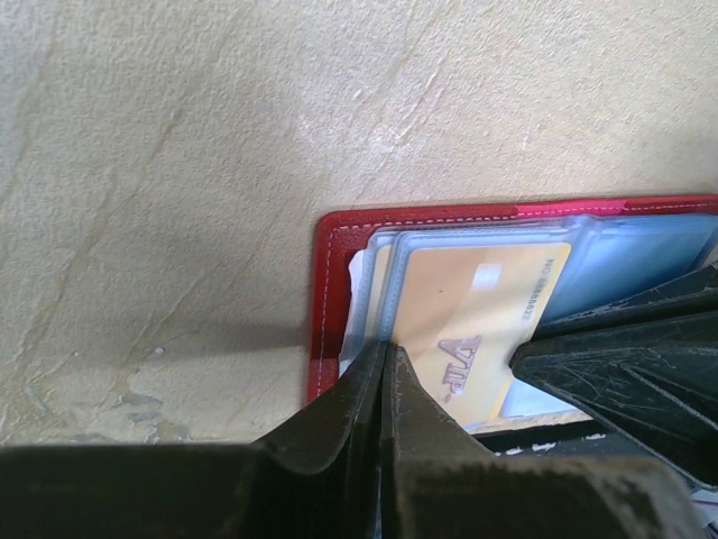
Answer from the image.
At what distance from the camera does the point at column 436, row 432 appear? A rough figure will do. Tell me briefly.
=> I'd say 79 millimetres.
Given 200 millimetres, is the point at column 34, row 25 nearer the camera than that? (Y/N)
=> Y
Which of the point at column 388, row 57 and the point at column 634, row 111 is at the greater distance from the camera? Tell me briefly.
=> The more distant is the point at column 634, row 111.
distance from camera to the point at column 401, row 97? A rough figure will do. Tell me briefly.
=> It's 108 millimetres away.
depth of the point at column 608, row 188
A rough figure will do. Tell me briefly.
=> Maybe 148 millimetres.
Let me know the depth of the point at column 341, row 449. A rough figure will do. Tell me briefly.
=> The camera is 70 millimetres from the point at column 341, row 449.
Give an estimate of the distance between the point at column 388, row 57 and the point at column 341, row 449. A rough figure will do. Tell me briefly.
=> Roughly 78 millimetres in a straight line.
